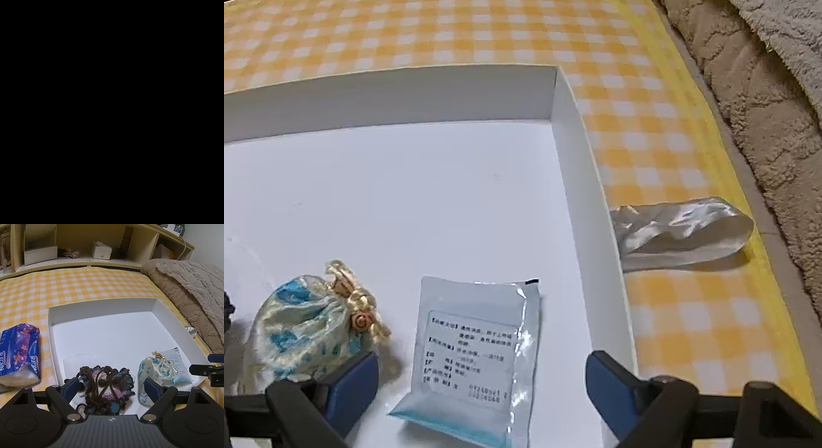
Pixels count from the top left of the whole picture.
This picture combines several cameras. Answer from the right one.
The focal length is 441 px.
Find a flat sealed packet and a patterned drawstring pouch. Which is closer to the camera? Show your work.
Flat sealed packet: at (476, 359), depth ≈ 21.7 cm
Patterned drawstring pouch: at (305, 326), depth ≈ 18.6 cm
Depths: 18.6 < 21.7
Closer: patterned drawstring pouch
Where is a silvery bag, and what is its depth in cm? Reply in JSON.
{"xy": [683, 233], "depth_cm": 26.6}
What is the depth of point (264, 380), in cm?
16.3
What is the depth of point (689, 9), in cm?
38.6
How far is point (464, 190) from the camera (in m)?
0.298
